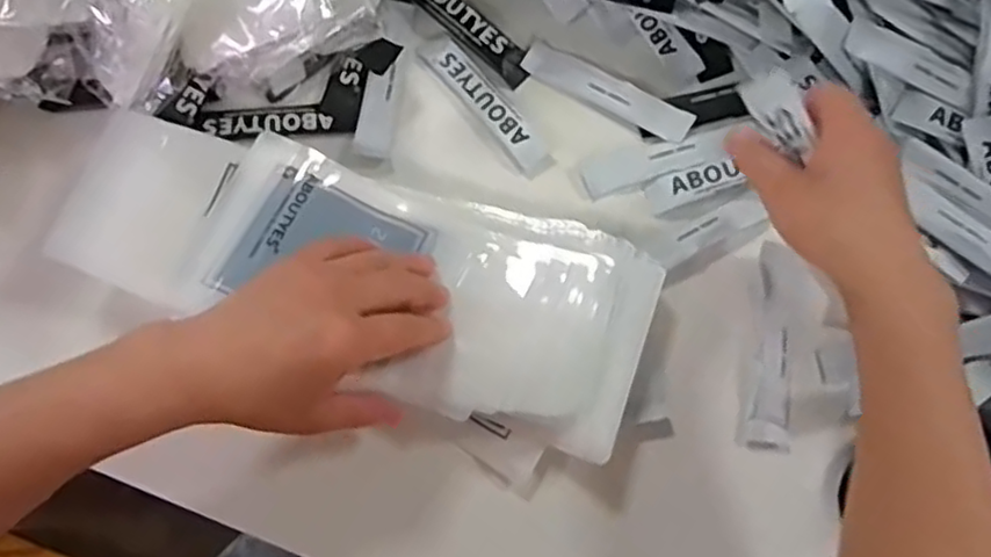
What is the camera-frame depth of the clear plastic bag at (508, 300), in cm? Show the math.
Edges: (206, 231), (637, 366)
Actual size parallel to the image plane ≈ 27.0 cm
Size in the image = sqrt((637 - 206)^2 + (366 - 231)^2) = 452 px
Focal length ≈ 730 px
Distance = focal length * actual size / size in the image = 730 * 27.0 / 452 = 43.6 cm
